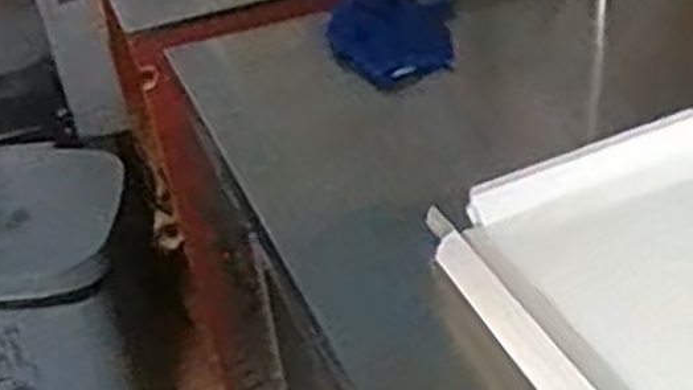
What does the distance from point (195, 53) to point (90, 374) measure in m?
0.57

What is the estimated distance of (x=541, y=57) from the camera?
1.30 metres

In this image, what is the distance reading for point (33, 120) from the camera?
1764 mm

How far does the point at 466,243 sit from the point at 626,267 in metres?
0.14

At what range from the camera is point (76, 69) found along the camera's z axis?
1681 mm

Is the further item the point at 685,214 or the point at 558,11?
the point at 558,11

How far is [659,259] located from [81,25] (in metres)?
1.11

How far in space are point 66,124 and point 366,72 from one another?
0.83 metres

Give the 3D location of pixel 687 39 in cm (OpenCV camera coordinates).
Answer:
(40.0, -18.3, 119.2)

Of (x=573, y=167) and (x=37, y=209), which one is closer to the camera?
(x=573, y=167)

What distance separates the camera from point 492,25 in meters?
1.29

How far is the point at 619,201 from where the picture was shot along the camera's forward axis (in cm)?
79.2

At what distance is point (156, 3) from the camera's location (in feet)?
5.20

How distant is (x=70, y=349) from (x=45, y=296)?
12.2 cm

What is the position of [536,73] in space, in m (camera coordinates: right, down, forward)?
(0.242, -0.155, 1.305)

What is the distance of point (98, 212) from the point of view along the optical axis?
55.52 inches

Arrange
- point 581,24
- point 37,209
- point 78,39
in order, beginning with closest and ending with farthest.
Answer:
1. point 581,24
2. point 37,209
3. point 78,39

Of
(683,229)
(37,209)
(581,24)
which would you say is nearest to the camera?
(683,229)

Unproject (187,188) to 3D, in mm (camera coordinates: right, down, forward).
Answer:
(-205, -8, 1359)

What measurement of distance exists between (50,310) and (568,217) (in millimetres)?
829

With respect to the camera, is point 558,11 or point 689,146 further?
point 558,11

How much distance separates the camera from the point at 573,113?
4.263ft

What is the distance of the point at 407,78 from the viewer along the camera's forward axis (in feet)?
3.44
